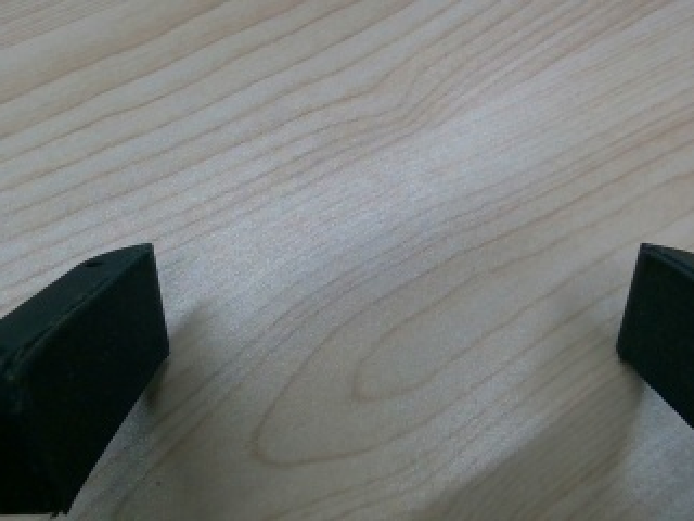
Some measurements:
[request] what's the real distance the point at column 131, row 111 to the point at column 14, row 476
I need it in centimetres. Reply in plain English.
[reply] The distance is about 9.2 centimeters.
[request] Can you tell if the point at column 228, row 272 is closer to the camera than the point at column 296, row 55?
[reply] Yes
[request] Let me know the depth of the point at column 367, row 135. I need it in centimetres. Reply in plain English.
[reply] It's 11.7 centimeters away.
